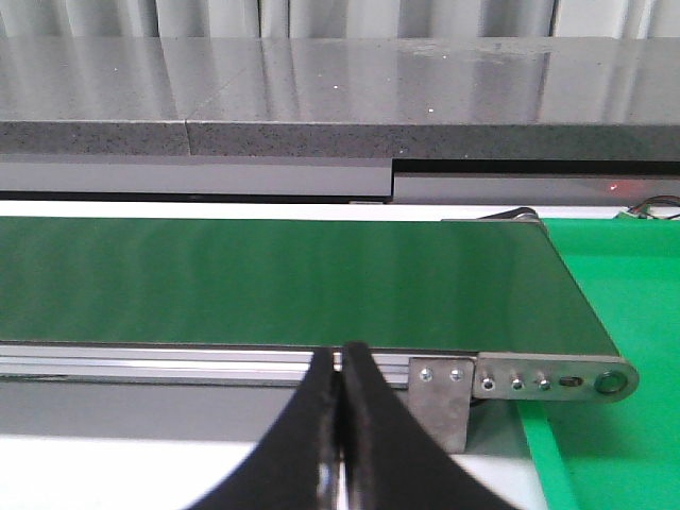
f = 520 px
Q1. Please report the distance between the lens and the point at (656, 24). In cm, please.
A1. 106.4

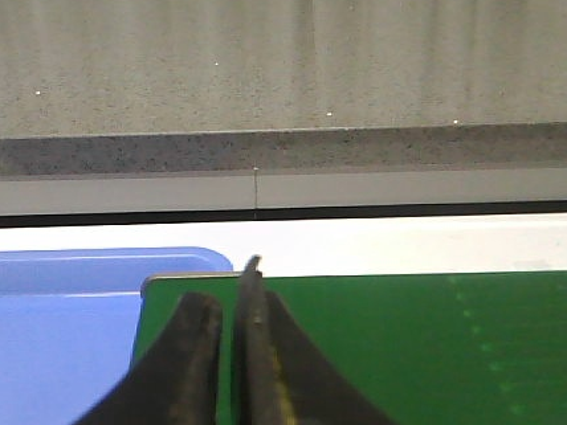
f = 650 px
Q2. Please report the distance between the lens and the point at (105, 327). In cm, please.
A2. 48.8

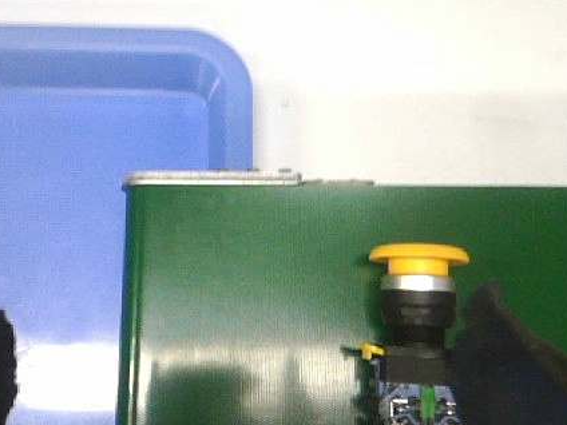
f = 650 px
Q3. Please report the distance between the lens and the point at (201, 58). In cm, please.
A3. 33.4

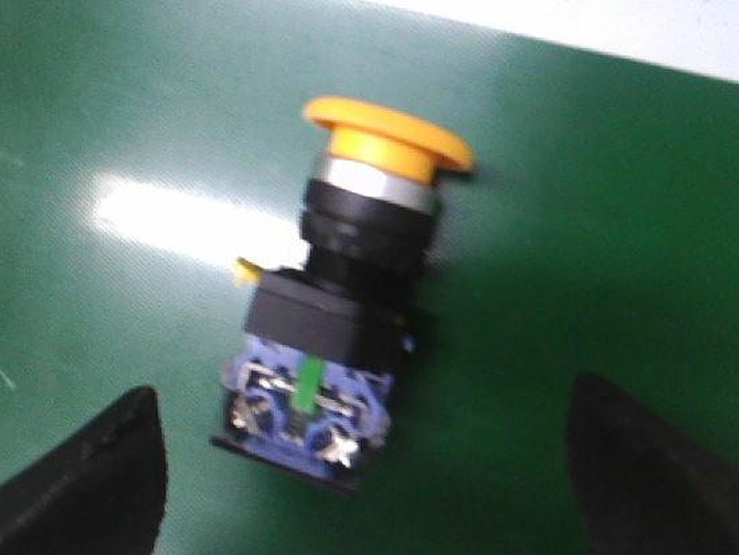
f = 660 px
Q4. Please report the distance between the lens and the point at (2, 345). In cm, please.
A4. 17.4

